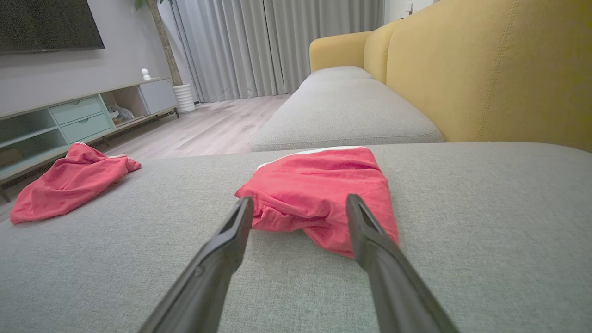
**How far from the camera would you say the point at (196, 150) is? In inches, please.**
70.4 in

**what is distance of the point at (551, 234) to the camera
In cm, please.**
20.2 cm

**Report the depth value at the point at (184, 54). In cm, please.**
360.0 cm

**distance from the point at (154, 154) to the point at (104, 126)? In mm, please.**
667 mm

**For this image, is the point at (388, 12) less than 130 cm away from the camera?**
no

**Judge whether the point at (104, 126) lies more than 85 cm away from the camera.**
yes

